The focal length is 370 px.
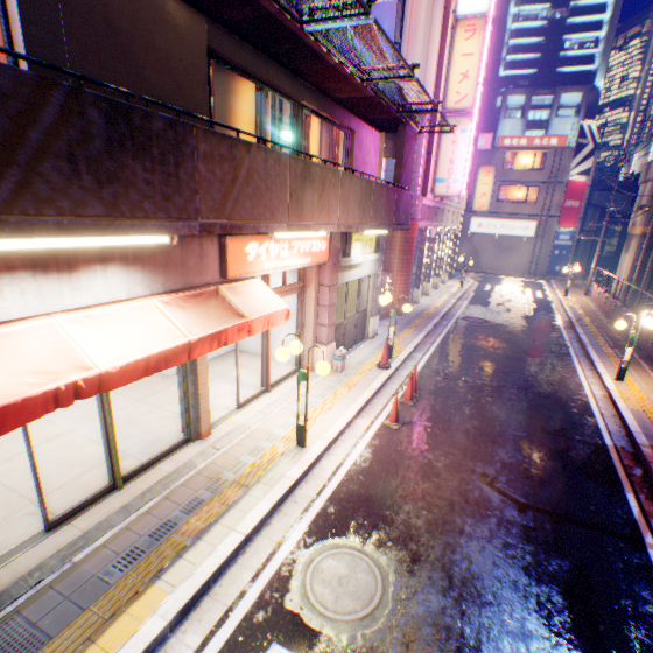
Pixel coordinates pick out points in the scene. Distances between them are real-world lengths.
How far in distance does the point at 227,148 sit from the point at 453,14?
55.2 feet

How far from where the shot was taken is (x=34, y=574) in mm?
4751

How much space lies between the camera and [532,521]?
6.09 meters

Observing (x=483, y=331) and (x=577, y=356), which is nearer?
(x=577, y=356)

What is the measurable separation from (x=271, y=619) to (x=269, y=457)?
9.64 ft

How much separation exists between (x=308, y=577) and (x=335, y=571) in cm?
38

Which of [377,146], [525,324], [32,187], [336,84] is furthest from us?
[525,324]

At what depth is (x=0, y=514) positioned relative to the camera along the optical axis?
18.7ft

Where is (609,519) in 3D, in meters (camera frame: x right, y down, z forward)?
(4.98, 3.40, 6.19)

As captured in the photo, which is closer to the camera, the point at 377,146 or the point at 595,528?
the point at 595,528

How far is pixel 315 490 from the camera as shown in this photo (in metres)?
6.66

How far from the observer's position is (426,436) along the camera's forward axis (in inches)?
334

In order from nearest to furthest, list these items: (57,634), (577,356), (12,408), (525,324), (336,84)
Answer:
(12,408) → (57,634) → (336,84) → (577,356) → (525,324)

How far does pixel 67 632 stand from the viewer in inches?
162

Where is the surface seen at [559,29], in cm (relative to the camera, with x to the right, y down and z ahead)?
(3332, -4225, 5315)

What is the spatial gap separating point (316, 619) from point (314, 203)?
21.3ft

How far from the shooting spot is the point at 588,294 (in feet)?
89.5

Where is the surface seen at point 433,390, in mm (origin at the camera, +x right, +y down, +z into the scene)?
(3196, 1909, 10896)

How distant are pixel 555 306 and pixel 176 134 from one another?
84.8 ft

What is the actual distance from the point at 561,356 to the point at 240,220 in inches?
558

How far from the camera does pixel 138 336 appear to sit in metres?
5.04

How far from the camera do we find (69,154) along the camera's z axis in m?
3.35

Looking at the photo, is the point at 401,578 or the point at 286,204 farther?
the point at 286,204
